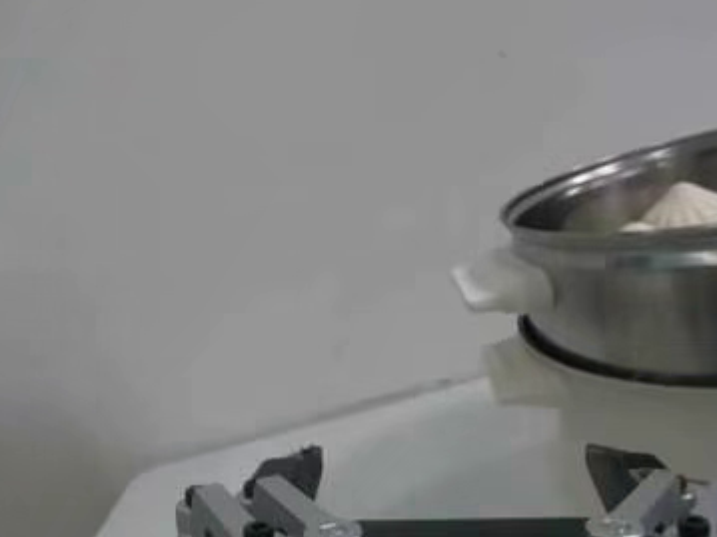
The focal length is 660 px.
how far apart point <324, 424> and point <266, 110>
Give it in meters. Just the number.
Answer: 0.327
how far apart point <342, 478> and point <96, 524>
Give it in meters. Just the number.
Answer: 0.344
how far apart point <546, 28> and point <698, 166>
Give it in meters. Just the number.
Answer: 0.241
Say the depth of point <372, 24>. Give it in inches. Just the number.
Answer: 25.0
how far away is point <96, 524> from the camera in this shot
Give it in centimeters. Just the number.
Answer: 75.6
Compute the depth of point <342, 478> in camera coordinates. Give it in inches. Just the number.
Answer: 23.0
